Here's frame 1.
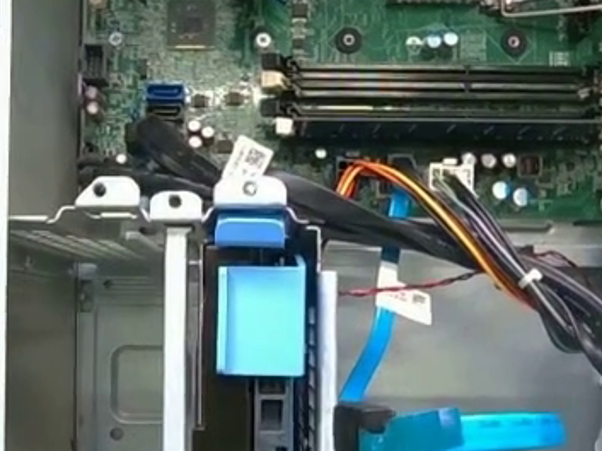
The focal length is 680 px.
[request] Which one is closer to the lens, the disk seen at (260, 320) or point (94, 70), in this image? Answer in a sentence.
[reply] Out of the disk seen at (260, 320) and point (94, 70), closest to the camera is the disk seen at (260, 320).
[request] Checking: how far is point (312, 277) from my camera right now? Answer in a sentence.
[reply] The camera depth at point (312, 277) is 17.4 cm.
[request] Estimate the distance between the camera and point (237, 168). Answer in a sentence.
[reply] The z-distance from the camera to point (237, 168) is 23.8 cm.
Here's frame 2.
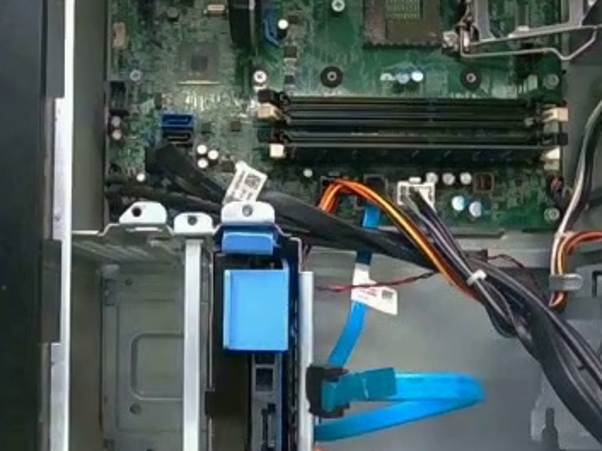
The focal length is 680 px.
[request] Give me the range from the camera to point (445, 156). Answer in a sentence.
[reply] Point (445, 156) sits 35.6 cm from the camera.
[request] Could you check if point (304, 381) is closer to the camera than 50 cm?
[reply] yes
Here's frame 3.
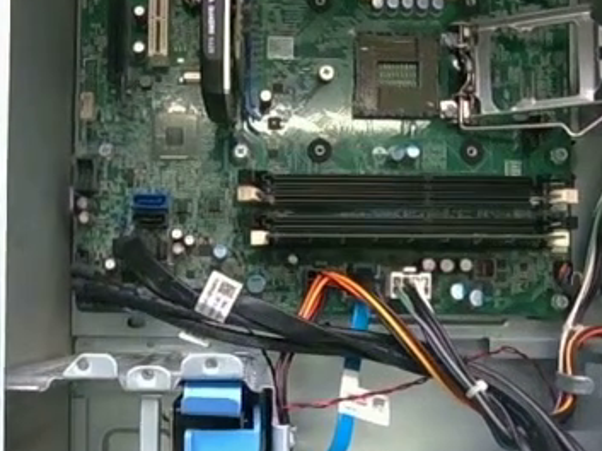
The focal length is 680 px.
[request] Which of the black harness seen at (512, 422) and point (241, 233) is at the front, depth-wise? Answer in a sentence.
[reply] Of the two, the black harness seen at (512, 422) and point (241, 233), the one nearest the camera is the black harness seen at (512, 422).
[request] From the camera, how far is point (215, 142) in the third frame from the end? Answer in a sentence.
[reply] The photo places point (215, 142) in the third frame from the end at a depth of 30.7 cm.
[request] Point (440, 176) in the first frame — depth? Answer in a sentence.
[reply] Point (440, 176) in the first frame lies at roughly 28.9 cm from the camera.
